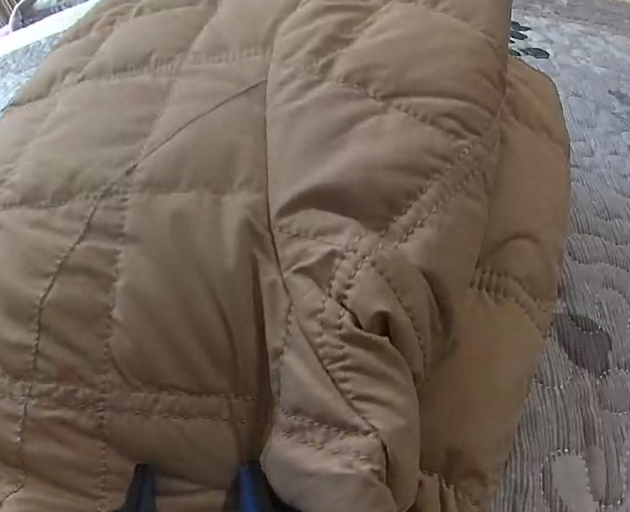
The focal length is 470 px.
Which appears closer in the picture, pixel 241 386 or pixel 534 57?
pixel 241 386

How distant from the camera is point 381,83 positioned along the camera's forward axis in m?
0.130

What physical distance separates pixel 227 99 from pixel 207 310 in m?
0.069

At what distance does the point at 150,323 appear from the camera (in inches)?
4.39

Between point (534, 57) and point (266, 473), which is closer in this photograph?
point (266, 473)

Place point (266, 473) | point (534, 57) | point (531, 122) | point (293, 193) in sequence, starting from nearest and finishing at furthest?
point (266, 473)
point (293, 193)
point (531, 122)
point (534, 57)

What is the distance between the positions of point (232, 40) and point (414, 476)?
15.5cm

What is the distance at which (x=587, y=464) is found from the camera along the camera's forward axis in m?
0.132

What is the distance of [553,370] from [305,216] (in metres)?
0.110

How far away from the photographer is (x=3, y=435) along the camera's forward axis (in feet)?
0.327

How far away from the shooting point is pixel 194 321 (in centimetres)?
11.3

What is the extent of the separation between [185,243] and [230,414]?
0.148ft

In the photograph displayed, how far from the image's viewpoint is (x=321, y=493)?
86 mm

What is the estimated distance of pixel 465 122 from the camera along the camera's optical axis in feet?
0.403

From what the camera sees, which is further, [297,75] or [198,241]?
[297,75]

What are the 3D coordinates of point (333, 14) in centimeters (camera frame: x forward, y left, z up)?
(15.7, -1.2, 8.9)

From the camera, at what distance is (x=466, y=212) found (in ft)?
0.372

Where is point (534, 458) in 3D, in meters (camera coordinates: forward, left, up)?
(0.135, -0.078, -0.061)

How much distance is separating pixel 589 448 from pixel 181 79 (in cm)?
18.9

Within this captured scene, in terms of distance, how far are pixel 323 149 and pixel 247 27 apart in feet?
0.265

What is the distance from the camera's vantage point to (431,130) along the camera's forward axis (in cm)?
12.0

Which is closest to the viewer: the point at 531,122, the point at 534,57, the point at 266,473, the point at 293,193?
the point at 266,473

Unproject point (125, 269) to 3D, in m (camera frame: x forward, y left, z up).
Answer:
(0.116, 0.049, -0.002)
